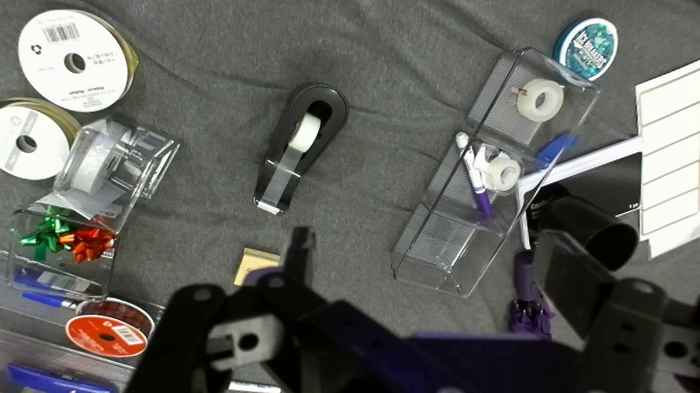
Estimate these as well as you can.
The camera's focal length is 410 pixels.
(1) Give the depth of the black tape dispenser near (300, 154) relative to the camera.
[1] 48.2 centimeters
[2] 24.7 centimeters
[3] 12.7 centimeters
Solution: 1
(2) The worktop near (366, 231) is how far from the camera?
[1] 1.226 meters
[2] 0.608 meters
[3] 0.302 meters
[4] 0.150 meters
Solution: 2
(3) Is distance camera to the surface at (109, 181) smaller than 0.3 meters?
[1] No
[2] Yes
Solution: 1
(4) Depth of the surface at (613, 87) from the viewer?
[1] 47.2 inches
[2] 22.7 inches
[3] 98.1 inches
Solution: 2
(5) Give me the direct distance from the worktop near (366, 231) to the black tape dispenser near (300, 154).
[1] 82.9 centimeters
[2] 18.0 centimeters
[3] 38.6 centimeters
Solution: 2
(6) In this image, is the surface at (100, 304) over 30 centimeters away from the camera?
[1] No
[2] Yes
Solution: 2
